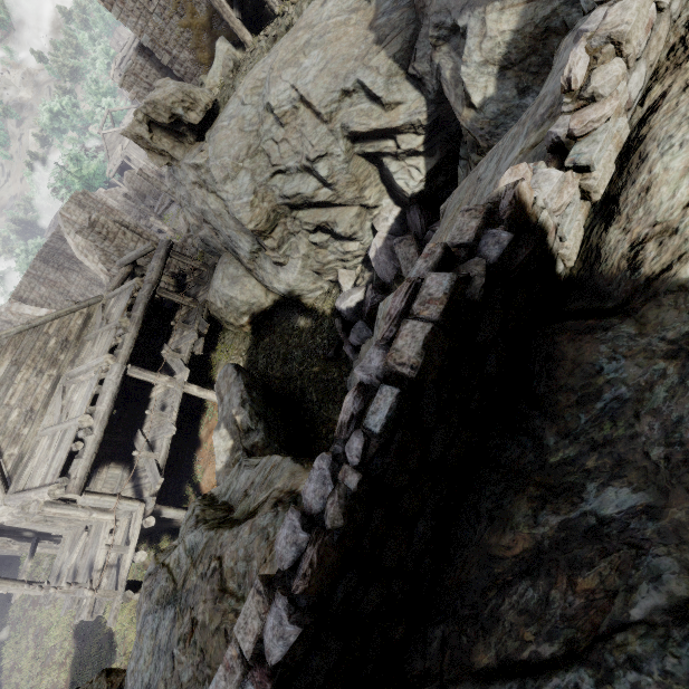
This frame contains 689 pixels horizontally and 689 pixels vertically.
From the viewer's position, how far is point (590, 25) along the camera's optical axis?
1.83 metres

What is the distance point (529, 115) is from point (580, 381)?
2.70 m

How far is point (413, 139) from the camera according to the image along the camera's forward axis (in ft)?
27.3

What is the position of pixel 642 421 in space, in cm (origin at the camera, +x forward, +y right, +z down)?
(144, 120, 31)

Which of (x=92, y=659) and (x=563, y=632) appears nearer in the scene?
(x=563, y=632)

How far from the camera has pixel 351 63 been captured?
832cm

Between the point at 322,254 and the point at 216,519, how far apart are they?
31.7 feet

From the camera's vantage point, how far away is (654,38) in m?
1.95

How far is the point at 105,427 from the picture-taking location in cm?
1217

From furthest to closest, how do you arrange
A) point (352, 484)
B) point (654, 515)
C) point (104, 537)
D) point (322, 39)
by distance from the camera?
point (104, 537)
point (322, 39)
point (654, 515)
point (352, 484)

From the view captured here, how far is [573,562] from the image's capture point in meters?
1.45

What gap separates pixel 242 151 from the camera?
10.8 metres

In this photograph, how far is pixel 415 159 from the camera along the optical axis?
8.68m

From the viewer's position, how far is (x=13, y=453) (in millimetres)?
12074

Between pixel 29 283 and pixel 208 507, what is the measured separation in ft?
138

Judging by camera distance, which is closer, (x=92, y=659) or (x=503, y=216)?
(x=503, y=216)

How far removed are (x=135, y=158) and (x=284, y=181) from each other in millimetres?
57320

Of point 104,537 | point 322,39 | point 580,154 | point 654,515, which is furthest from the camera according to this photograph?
point 104,537

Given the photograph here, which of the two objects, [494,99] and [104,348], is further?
[104,348]

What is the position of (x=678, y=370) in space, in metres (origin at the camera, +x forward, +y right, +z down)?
(1.40, 1.31, 0.10)

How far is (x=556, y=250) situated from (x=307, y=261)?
10.7 metres

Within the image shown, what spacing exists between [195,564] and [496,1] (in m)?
8.36

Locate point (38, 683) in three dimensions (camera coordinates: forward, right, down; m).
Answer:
(18.57, -15.86, 17.58)
